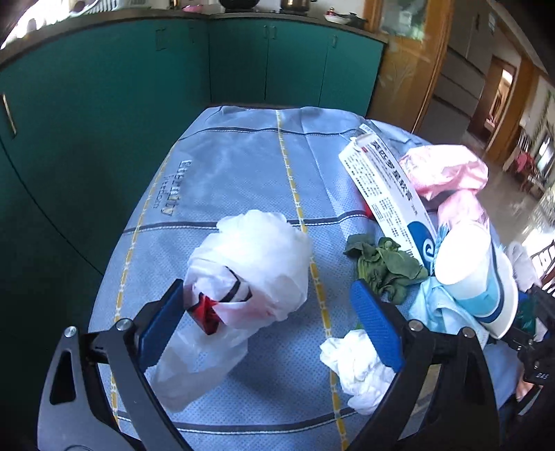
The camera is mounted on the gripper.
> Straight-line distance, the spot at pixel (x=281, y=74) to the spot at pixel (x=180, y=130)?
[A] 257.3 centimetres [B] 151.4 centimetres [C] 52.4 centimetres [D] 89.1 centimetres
D
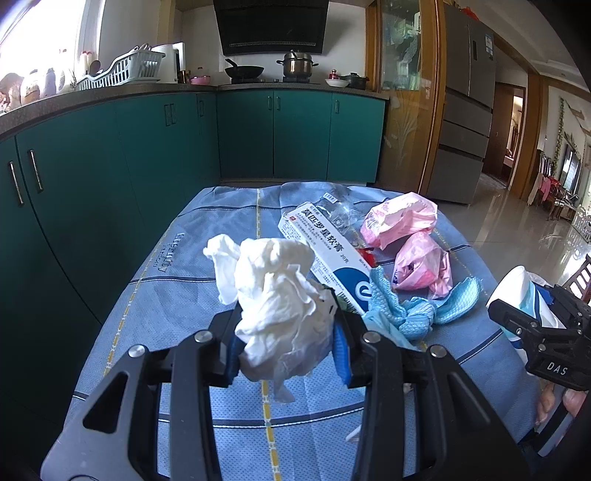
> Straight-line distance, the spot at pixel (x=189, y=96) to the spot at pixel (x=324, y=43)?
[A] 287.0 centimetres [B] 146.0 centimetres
B
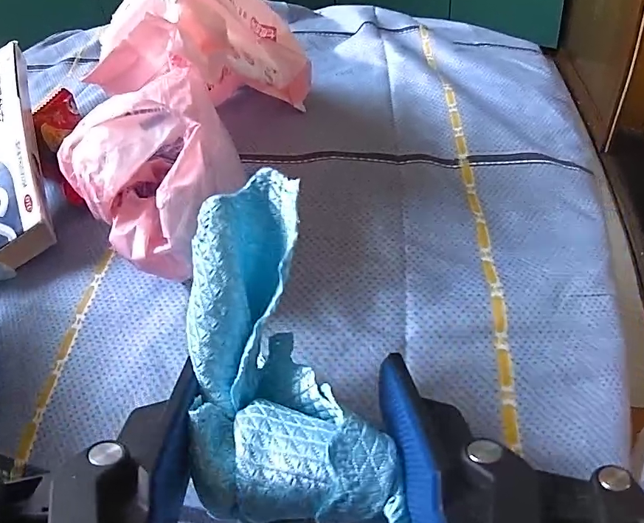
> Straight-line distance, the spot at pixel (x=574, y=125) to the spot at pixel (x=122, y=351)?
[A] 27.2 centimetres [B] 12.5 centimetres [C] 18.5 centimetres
A
